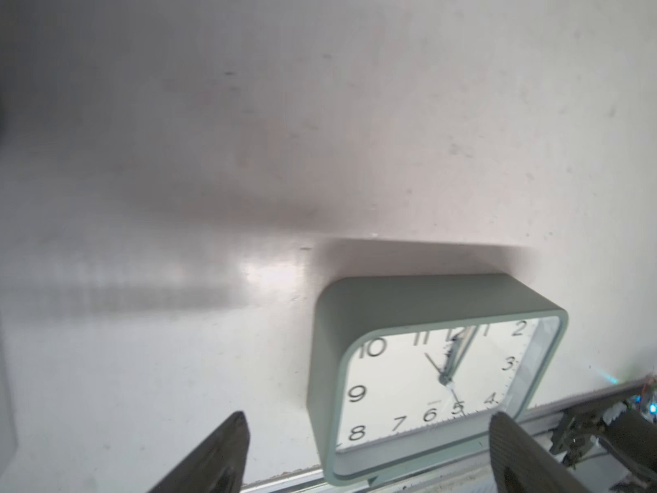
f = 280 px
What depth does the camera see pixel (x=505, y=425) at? 7.7 centimetres from the camera.
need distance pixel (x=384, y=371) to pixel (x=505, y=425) That's roughly 7.9 centimetres.
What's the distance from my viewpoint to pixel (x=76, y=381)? Its depth is about 12.4 centimetres.
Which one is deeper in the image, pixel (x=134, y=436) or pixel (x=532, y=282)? Pixel (x=532, y=282) is further.
